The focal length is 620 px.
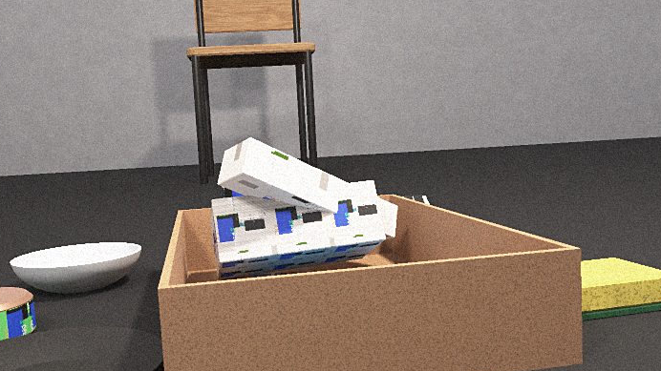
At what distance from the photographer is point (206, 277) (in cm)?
67.9

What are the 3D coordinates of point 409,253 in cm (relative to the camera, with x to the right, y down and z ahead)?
(8.9, 7.7, 70.1)

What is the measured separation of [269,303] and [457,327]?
117mm

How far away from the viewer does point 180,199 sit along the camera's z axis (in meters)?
1.588

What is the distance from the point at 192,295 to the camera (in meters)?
0.344

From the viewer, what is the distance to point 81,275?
615 millimetres

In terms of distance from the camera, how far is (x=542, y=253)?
388mm

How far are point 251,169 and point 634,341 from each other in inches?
13.06

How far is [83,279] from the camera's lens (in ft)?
2.032

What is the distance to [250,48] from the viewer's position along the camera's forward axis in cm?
206.5

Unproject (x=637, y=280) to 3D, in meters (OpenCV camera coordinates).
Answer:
(0.241, 0.075, 0.492)

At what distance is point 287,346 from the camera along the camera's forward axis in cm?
35.8

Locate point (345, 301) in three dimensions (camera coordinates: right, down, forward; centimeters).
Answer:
(0.9, 6.9, 36.3)

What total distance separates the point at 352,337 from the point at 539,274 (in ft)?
0.406

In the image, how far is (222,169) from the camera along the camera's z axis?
588 millimetres

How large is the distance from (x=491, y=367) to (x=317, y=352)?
0.366 ft
